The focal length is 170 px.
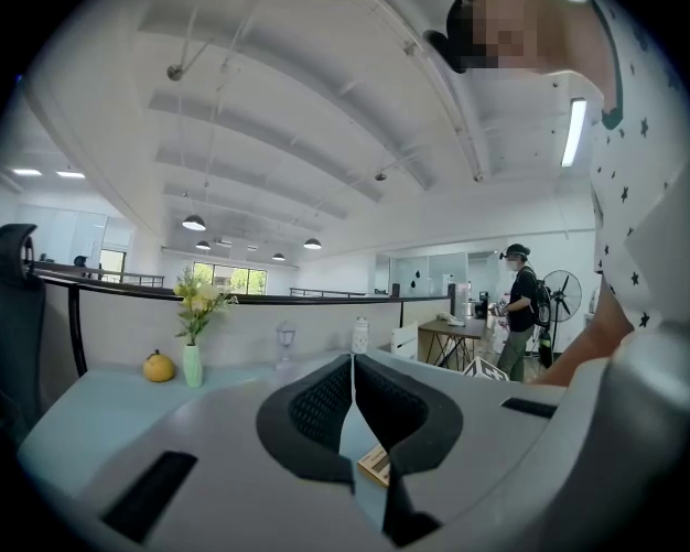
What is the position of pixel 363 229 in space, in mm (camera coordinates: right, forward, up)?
(543, 4842, 1395)

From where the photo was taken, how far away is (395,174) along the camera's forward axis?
3183 mm

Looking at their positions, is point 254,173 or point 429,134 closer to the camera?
point 429,134

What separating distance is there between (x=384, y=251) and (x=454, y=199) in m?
2.241

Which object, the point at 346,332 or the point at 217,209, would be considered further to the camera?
the point at 217,209

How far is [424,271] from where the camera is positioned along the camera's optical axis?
486.8 centimetres

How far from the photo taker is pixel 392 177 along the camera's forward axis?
3.336m

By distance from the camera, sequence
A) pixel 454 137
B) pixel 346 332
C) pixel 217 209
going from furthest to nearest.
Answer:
pixel 217 209, pixel 454 137, pixel 346 332

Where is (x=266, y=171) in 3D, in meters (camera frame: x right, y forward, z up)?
(-1.820, 3.220, 2.393)

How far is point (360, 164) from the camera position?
307.0cm

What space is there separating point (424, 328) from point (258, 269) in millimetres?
5165

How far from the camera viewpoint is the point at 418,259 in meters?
5.021

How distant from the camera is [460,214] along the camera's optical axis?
2.995 m

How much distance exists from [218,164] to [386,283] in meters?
5.470

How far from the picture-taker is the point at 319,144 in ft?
8.438

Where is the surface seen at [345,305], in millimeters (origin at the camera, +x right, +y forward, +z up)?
(3, 901, -164)

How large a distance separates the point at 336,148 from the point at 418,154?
150.9 centimetres

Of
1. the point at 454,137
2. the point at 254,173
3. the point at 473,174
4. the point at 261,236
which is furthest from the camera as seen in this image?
the point at 261,236

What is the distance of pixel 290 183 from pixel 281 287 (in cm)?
343.2

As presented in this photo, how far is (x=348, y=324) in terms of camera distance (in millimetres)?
912

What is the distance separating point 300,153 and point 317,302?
318.7 cm

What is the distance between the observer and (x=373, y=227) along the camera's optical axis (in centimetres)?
461.5

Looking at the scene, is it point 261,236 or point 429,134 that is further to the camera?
point 261,236
